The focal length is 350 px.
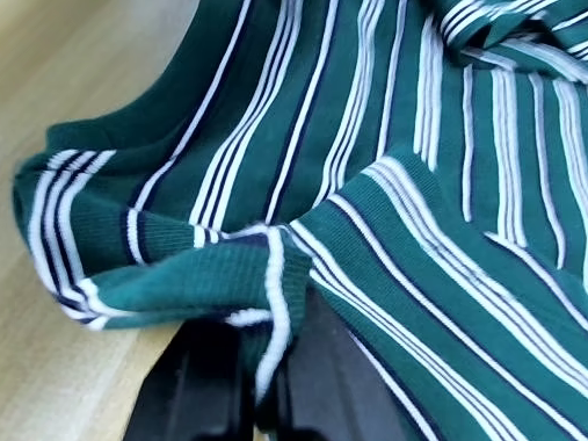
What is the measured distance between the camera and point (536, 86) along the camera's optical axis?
0.222m

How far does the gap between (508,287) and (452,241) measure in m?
0.030

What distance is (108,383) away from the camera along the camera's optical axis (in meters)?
0.115

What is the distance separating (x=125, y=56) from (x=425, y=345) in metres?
0.179

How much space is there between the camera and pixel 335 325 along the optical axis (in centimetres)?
6.7

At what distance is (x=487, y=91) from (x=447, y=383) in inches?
6.28

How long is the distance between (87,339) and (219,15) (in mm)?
154

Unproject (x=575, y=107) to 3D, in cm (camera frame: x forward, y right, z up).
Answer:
(22.0, 16.6, 6.7)

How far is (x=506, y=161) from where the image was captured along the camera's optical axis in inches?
7.28

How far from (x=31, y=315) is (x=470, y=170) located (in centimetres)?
19.4

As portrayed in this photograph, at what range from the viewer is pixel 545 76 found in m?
0.235

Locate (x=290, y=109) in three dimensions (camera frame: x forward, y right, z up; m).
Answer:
(0.158, -0.002, 0.049)

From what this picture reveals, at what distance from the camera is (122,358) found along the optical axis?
0.118 m

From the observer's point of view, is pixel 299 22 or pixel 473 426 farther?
pixel 299 22

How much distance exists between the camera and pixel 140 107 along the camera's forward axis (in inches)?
5.48

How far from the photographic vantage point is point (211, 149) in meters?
0.141

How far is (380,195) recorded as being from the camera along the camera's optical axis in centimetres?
15.9

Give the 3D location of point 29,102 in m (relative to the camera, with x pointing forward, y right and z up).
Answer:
(0.137, -0.106, 0.047)

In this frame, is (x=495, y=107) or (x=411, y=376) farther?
(x=495, y=107)

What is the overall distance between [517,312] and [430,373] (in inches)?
2.00
